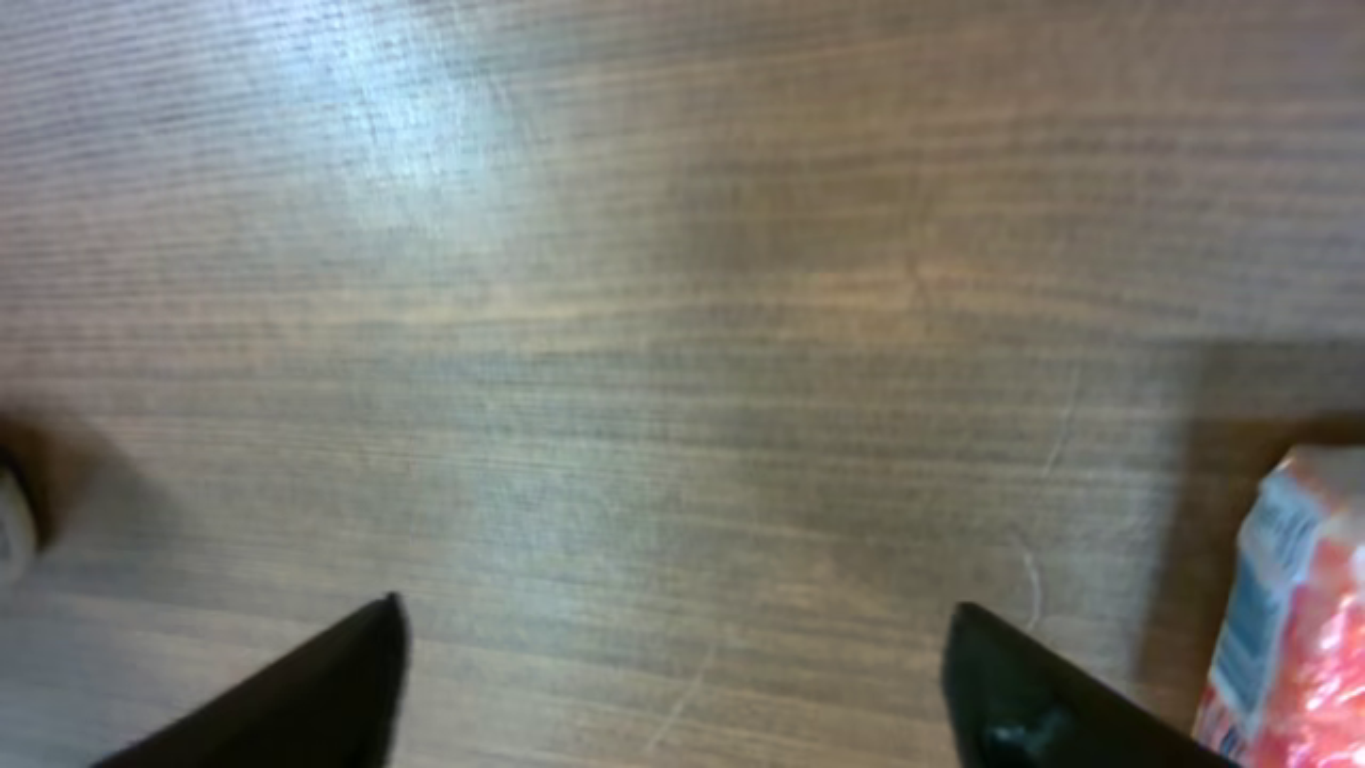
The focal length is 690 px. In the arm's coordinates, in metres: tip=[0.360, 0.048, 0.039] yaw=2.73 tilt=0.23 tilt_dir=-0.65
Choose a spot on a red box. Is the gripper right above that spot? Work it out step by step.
Red box: pixel (1291, 621)
Going straight down, the gripper lands at: (733, 464)
Offset right in the image ≈ 0.089 m
Offset up in the image ≈ -0.005 m
Image right, in the arm's axes = (cos(yaw), sin(yaw)) = (cos(2.73), sin(2.73)) = (-0.916, 0.400)
Image up, in the arm's axes = (-sin(yaw), cos(yaw)) = (-0.400, -0.916)
Move = offset right * image right + offset up * image up = 0.089 * (-0.916, 0.400) + (-0.005) * (-0.400, -0.916) = (-0.080, 0.040) m
Goal = tip + move = (0.360, 0.048) + (-0.080, 0.040) = (0.280, 0.088) m
Length of the move = sqrt((-0.080)^2 + 0.040^2) = 0.089 m
Lined up (within 0.02 m)? 0.089 >= 0.02, so no
